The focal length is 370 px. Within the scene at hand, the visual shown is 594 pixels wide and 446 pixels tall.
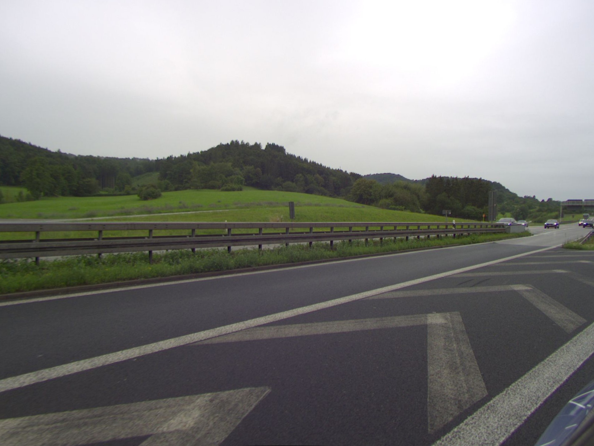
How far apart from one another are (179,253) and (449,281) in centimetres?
716

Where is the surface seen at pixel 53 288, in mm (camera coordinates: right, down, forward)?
(-4905, 1276, 7280)

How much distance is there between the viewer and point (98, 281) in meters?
8.00

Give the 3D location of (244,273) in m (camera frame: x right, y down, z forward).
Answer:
(-1.40, 1.29, 9.71)

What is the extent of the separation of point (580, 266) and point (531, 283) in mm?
4751

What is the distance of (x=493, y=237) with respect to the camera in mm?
27250

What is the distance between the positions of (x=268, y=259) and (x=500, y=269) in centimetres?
712

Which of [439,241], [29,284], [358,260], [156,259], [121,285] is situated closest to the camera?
[29,284]

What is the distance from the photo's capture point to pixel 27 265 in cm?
784

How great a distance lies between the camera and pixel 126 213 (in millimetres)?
36015

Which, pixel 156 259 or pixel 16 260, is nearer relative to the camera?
pixel 16 260

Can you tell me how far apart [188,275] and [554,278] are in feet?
30.6

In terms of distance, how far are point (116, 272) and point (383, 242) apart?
12703 mm

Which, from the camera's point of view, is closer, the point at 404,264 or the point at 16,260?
the point at 16,260

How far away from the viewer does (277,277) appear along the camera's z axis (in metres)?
9.12

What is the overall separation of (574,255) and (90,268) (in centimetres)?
1788

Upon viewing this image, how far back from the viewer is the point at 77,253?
27.8 feet

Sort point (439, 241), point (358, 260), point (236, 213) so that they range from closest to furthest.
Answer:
point (358, 260), point (439, 241), point (236, 213)

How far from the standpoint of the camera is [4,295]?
6704 mm

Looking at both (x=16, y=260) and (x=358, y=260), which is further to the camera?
(x=358, y=260)

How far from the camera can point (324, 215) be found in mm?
43262

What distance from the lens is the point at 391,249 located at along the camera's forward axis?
54.8 ft

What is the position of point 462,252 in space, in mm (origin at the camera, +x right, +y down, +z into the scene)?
(7436, 1255, 16869)
